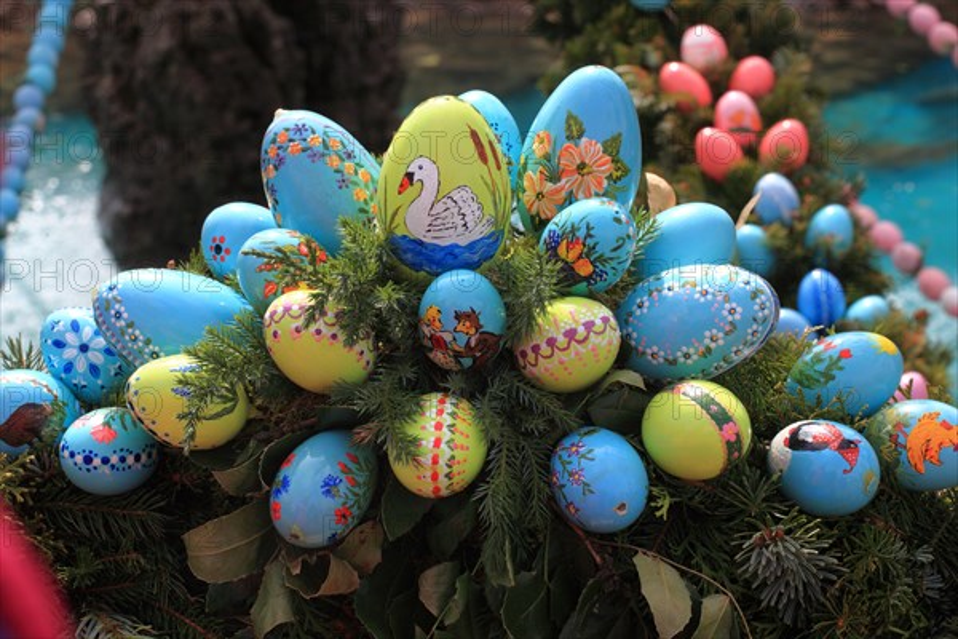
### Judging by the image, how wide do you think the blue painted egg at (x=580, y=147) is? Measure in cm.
6.5 cm

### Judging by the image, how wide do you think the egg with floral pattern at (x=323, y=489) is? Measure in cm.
4.7 cm

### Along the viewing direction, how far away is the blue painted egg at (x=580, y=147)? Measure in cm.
89.9 cm

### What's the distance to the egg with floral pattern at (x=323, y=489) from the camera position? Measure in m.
0.824 m

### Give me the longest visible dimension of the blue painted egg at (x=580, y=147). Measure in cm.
9.4 cm

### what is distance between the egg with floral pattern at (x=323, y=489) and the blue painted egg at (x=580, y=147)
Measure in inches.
9.0 in

